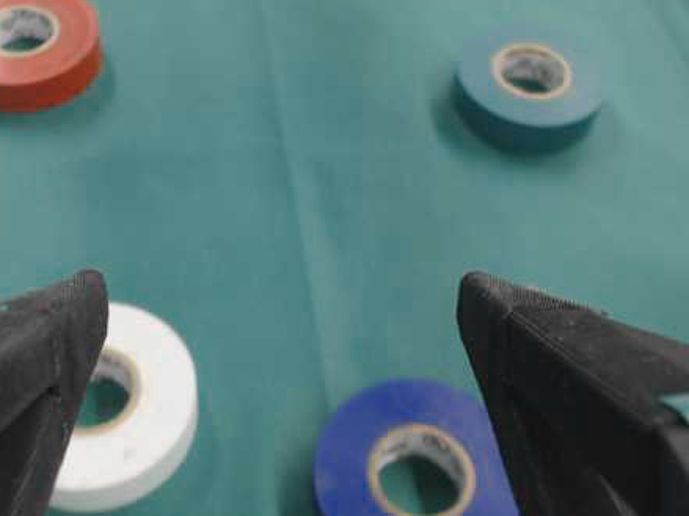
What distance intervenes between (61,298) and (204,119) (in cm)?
34.0

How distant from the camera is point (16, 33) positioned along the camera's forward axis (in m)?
0.489

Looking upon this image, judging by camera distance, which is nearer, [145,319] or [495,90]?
[145,319]

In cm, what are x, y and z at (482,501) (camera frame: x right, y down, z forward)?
(4.7, 8.4, 34.9)

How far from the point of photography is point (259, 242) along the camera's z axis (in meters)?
0.431

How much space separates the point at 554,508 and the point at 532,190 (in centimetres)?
34.1

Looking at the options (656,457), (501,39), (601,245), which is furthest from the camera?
(501,39)

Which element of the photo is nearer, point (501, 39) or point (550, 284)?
point (550, 284)

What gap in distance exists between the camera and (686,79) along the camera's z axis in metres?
0.517

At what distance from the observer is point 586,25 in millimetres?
536

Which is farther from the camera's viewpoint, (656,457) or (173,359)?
(173,359)

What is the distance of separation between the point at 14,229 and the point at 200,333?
0.318 feet

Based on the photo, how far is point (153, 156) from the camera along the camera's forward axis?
455mm

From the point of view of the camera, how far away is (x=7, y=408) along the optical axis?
0.386ft

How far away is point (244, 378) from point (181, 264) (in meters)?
0.062

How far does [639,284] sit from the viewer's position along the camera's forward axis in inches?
17.15

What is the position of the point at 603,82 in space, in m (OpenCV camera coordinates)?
(0.129, -0.088, 0.509)

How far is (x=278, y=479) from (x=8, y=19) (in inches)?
10.60

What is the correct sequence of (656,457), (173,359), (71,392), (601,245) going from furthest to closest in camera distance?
(601,245)
(173,359)
(71,392)
(656,457)

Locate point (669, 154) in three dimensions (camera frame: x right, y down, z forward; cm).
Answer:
(15.3, -4.9, 48.4)

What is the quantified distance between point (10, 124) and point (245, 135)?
4.36 inches

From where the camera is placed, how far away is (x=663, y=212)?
461mm

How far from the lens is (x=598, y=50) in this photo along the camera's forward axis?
524mm
